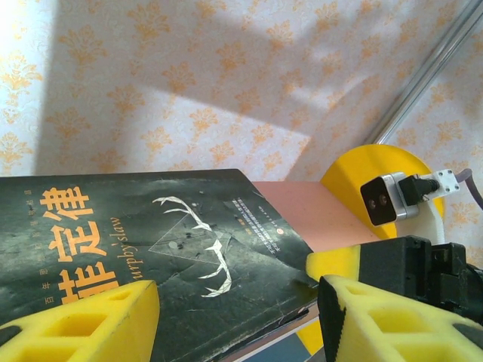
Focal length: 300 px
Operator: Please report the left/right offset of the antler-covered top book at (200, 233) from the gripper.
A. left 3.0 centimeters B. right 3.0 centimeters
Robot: A
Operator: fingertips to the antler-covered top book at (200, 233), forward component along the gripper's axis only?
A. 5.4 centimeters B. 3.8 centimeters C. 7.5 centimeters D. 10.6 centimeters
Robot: D
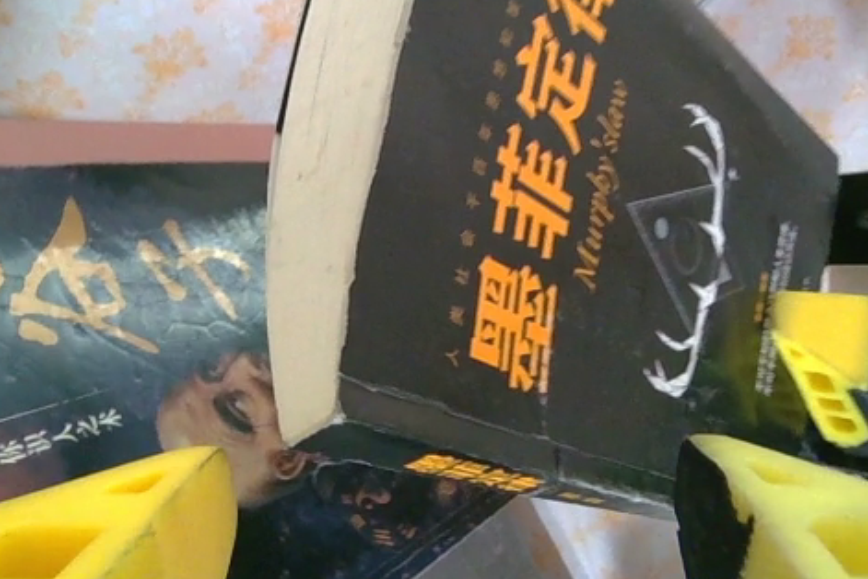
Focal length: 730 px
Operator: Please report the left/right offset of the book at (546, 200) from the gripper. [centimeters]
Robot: right 2.0 centimeters
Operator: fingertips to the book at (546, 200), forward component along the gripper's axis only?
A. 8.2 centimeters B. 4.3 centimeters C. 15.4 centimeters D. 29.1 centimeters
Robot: A
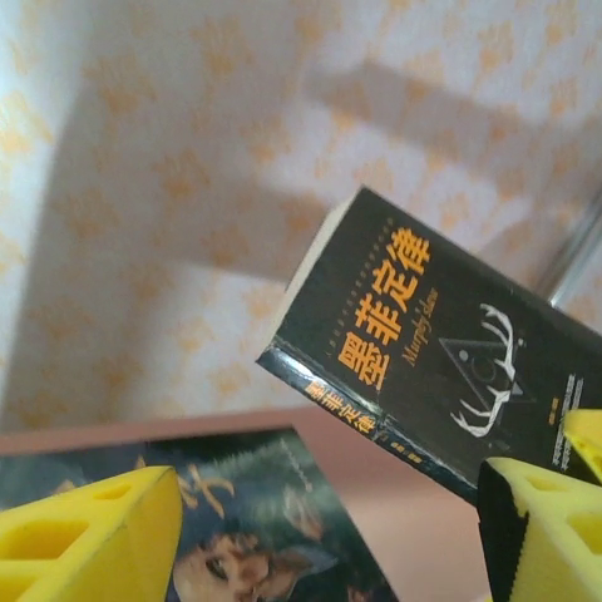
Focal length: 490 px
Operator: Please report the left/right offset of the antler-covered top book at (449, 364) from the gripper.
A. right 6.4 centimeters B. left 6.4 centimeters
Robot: A
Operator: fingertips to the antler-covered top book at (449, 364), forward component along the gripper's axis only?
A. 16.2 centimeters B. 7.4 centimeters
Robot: A
